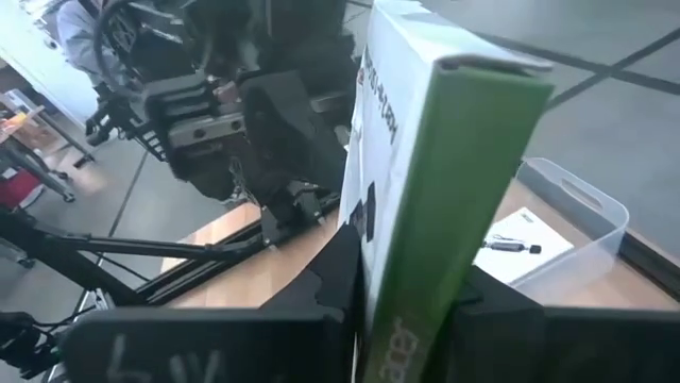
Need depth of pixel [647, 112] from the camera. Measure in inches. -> 65.0
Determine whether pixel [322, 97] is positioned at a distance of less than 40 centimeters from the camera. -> yes
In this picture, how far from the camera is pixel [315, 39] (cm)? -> 20.0
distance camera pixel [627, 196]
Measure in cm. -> 139.0
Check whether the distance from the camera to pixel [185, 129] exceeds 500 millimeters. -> no
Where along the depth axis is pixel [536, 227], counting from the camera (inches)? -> 17.0
